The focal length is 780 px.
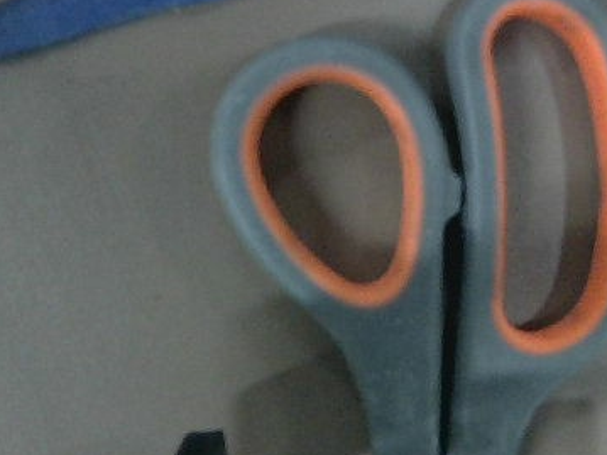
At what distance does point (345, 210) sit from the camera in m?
0.15

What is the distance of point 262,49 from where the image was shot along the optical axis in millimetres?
145

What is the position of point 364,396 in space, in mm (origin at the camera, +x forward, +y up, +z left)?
(141, -31, -11)

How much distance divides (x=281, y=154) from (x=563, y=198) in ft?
0.18

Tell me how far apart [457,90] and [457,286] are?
0.119 feet

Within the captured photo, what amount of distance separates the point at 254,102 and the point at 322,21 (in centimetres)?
2.1

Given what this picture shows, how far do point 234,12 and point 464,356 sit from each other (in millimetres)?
75

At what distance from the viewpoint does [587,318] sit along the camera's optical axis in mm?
143

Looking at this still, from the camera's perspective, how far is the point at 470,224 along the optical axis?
14.1 centimetres

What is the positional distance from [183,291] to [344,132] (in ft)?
0.14

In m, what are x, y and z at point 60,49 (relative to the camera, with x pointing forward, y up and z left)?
(0.144, 0.031, 0.043)

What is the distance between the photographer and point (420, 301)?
0.14 meters

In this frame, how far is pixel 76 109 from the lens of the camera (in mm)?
144

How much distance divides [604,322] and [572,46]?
0.171 ft

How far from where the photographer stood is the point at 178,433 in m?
0.15

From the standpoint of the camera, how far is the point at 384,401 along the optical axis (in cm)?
14.1

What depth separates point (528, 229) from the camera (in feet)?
0.48

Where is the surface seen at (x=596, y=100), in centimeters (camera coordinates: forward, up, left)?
(14.4, 2.4, -5.5)
